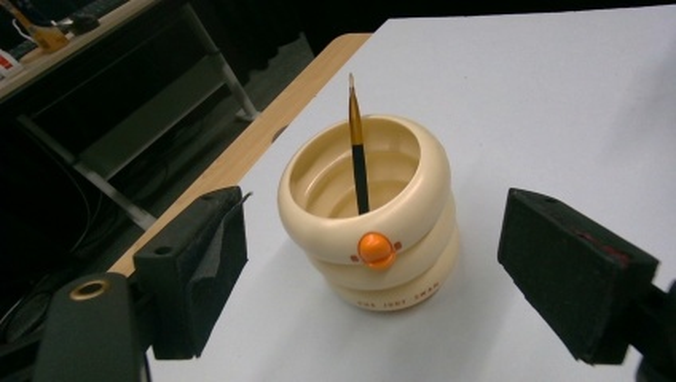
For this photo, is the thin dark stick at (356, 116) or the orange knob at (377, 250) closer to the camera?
Between the thin dark stick at (356, 116) and the orange knob at (377, 250), the one more in the foreground is the orange knob.
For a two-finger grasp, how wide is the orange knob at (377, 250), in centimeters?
The orange knob at (377, 250) is roughly 1.8 cm across.
